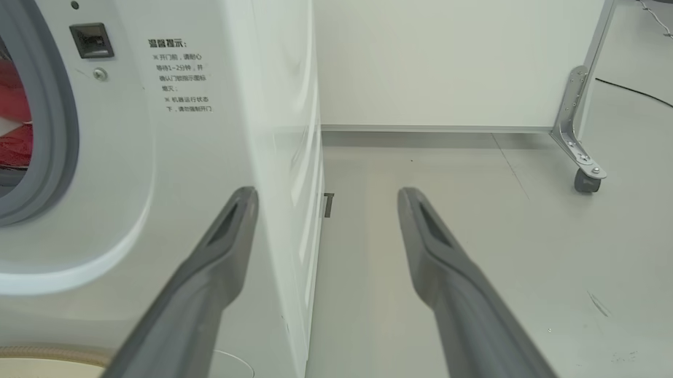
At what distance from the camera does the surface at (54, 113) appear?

approximately 22.1 centimeters

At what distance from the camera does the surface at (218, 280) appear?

approximately 7.6 centimeters

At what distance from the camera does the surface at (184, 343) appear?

approximately 6.1 centimeters

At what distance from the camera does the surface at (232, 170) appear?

approximately 23.2 centimeters

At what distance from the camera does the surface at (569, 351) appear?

approximately 51.3 centimeters

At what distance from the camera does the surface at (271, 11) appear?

approximately 26.1 centimeters

